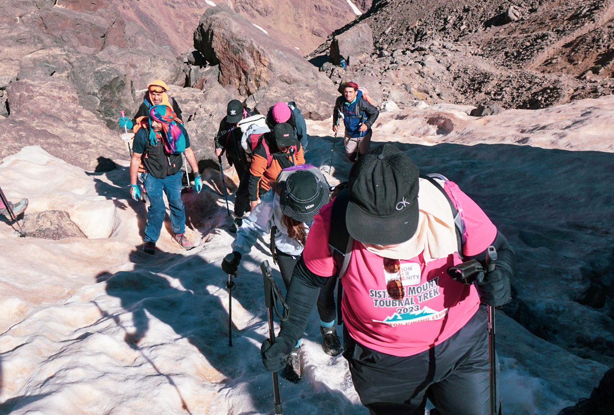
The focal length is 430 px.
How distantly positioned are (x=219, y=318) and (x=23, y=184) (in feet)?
16.1

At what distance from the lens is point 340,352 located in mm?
3653

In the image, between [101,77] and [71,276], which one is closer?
[71,276]

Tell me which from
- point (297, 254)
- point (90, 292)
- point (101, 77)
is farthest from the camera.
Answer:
point (101, 77)

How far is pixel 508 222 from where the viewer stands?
20.9ft

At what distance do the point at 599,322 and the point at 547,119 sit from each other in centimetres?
790

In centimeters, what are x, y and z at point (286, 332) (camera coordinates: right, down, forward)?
(-11, 68, 238)

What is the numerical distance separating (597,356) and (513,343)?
2.47ft

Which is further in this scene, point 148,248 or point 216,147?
point 216,147

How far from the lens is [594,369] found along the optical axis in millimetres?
3025

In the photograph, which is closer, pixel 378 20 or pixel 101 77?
pixel 101 77

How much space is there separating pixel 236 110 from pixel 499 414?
18.0 ft

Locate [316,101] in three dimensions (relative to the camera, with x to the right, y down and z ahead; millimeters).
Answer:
(334, -3487, 13790)

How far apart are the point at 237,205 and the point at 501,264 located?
498 cm

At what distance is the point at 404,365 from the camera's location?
2083 millimetres

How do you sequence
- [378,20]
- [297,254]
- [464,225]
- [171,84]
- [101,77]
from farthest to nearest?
[378,20] → [171,84] → [101,77] → [297,254] → [464,225]

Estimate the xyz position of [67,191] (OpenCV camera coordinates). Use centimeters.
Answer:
(-397, -27, 730)

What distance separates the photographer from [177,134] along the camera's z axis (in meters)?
5.57

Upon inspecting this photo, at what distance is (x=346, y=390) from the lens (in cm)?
334

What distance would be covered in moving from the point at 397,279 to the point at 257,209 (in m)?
1.76

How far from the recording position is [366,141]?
7757 millimetres

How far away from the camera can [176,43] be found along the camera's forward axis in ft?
213

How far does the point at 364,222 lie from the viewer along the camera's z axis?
1.85m
